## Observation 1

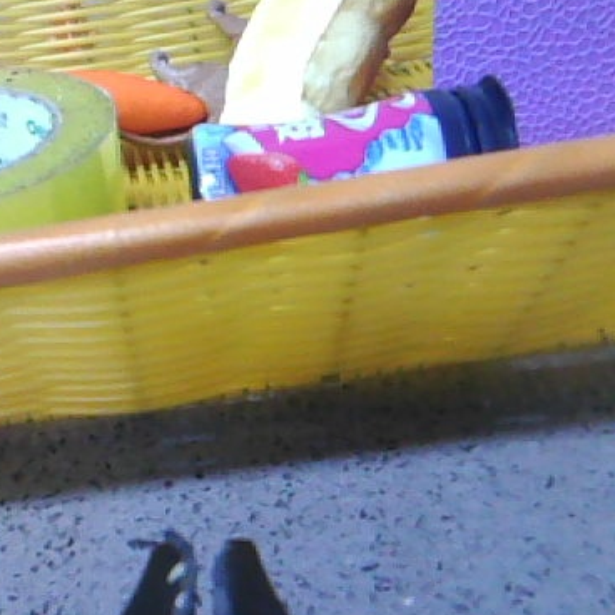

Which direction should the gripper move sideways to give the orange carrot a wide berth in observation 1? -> right
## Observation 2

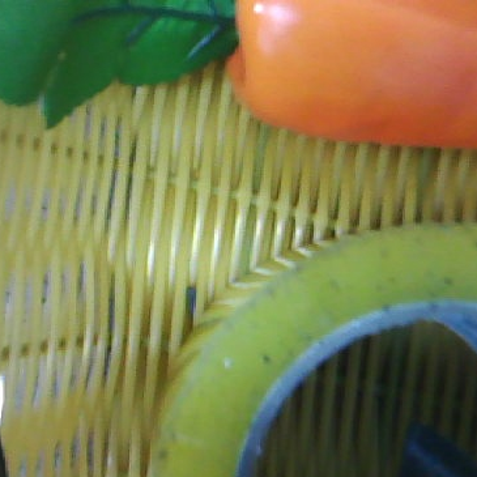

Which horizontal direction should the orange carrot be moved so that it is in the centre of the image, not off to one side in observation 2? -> left
